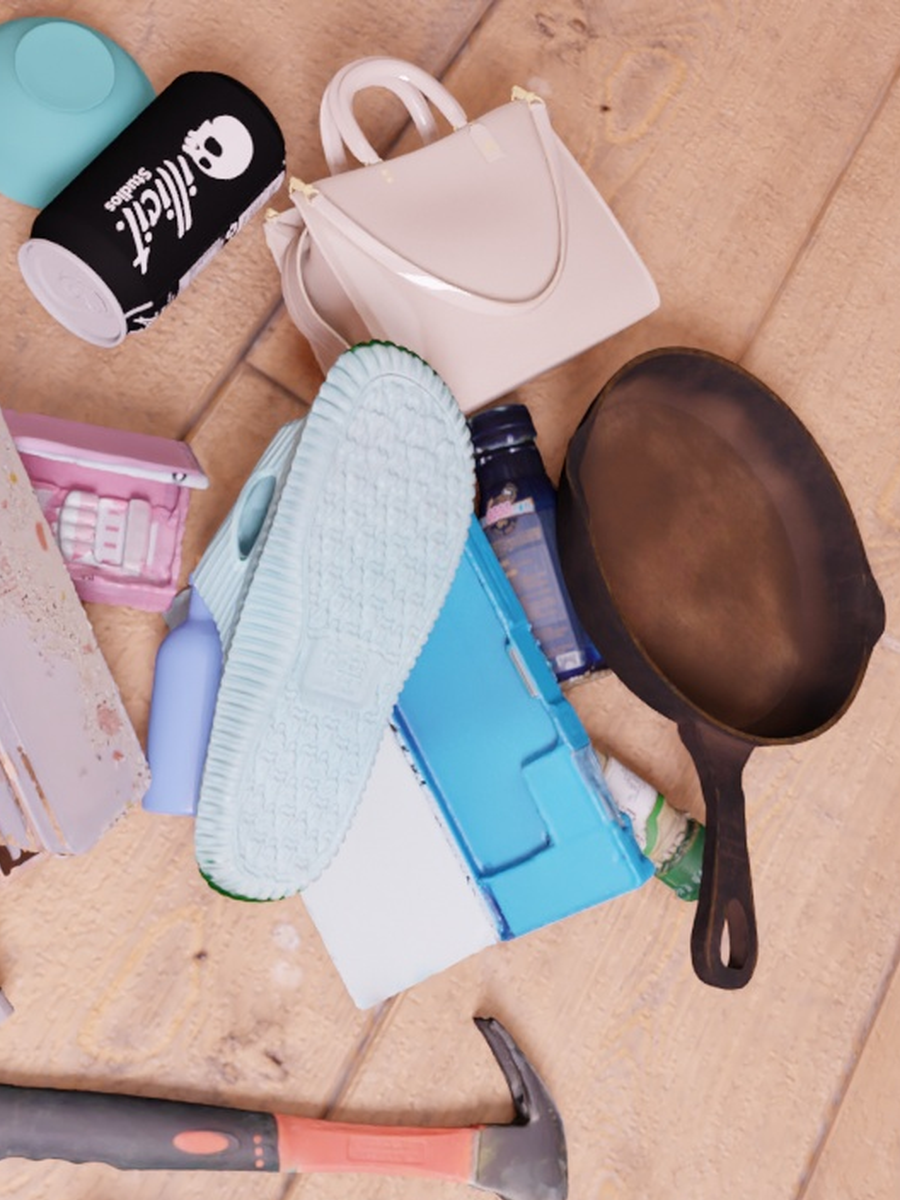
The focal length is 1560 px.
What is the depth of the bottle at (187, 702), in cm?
78.5
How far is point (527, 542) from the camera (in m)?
0.833
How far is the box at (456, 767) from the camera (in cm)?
82.3
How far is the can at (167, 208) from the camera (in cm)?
83.6
